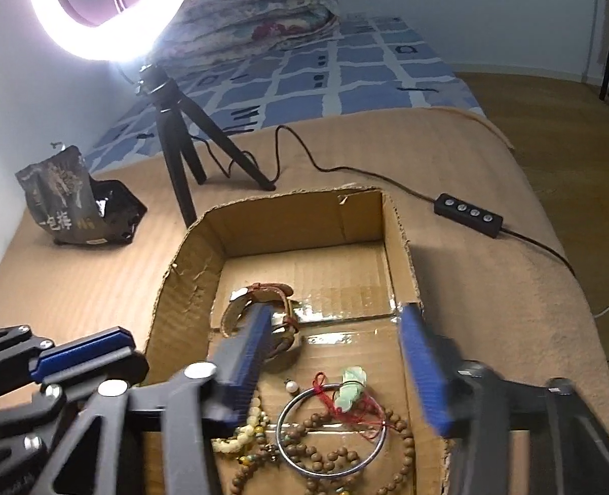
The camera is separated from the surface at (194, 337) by 232 mm.
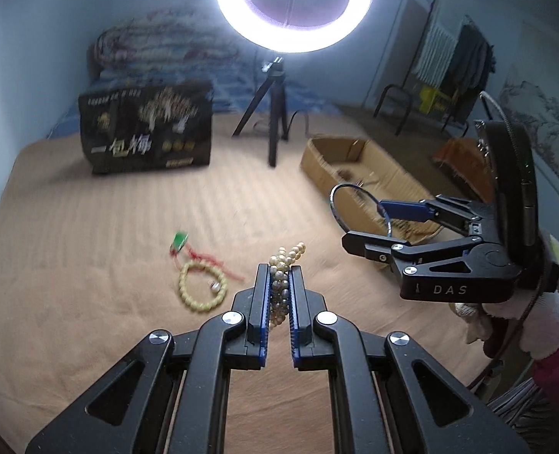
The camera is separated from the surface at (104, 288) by 212 mm.
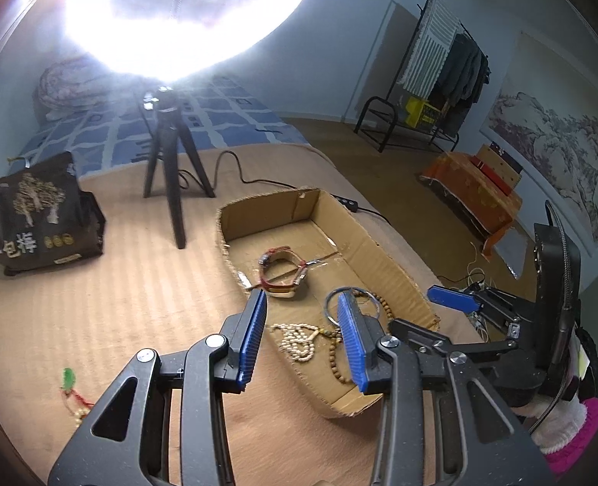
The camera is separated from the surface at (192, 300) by 243 mm.
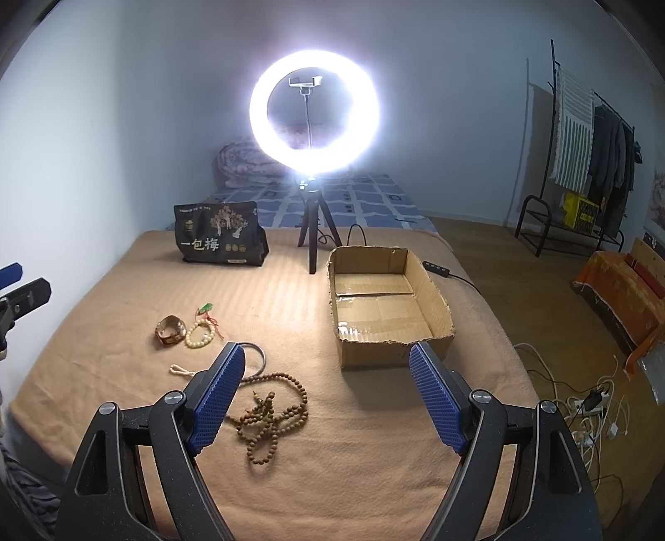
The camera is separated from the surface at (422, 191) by 1726 mm.
